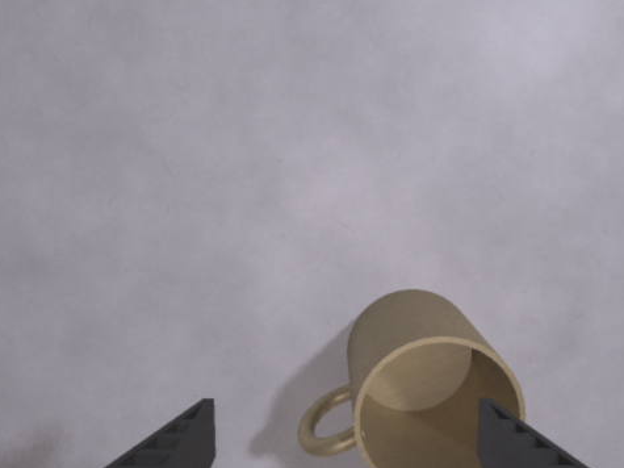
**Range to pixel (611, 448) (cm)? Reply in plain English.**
Looking through the camera, pixel (611, 448) is about 36.8 cm away.

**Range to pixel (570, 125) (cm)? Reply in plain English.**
Looking through the camera, pixel (570, 125) is about 33.8 cm away.

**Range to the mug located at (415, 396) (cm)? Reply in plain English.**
Looking through the camera, the mug located at (415, 396) is about 36.2 cm away.

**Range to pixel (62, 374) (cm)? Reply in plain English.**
Looking through the camera, pixel (62, 374) is about 37.1 cm away.

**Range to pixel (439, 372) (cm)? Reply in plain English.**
Looking through the camera, pixel (439, 372) is about 36.0 cm away.

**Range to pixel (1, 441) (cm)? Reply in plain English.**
Looking through the camera, pixel (1, 441) is about 37.9 cm away.

